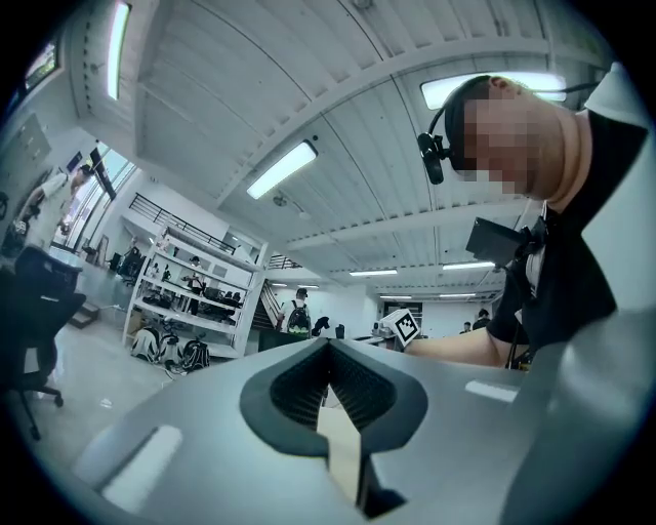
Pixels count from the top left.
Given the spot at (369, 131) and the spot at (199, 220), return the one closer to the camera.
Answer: spot at (369, 131)
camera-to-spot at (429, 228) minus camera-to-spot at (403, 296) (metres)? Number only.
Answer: -2.69
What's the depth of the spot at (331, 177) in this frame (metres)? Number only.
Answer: 1.87
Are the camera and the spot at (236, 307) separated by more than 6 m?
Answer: No.
